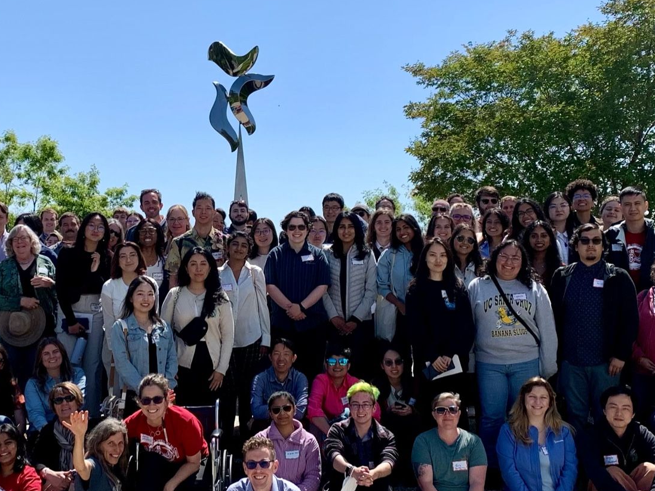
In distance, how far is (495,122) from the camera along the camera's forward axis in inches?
829

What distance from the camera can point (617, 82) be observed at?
19.6 m

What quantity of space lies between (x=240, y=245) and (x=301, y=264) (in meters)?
0.63

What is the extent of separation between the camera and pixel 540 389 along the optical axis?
6129 mm

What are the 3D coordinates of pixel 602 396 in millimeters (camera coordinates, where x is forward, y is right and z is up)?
(6390, 1991, -1103)

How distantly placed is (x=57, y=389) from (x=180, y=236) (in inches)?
88.0

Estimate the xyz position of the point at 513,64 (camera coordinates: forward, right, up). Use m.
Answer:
(22.02, 4.71, 4.62)

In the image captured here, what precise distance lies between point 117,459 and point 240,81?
11864 mm

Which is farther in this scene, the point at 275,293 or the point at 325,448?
the point at 275,293

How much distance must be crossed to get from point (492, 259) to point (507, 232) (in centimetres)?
98

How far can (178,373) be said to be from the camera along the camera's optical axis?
667 cm

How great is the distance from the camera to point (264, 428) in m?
6.35

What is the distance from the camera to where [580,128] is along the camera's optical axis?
19.9 meters

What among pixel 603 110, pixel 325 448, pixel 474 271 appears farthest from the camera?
pixel 603 110

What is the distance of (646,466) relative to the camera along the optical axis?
19.8 ft

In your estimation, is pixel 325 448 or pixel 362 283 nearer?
pixel 325 448

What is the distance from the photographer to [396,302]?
721 centimetres

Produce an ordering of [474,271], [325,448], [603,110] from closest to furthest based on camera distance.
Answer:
[325,448]
[474,271]
[603,110]

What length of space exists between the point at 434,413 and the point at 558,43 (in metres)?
17.9

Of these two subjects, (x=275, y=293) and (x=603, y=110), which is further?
(x=603, y=110)

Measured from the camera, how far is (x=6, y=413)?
616 cm

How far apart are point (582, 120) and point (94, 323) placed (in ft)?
50.7

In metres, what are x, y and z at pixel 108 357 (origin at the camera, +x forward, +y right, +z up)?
(6.74, -1.79, -0.92)
